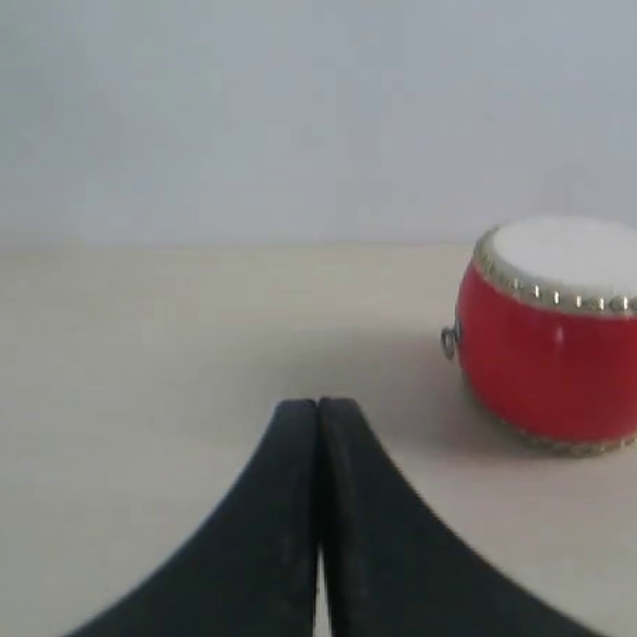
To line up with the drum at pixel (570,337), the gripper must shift right.
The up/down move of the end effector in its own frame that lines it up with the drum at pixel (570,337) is 10.2 cm down.
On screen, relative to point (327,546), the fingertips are higher.
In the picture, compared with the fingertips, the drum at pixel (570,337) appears higher.
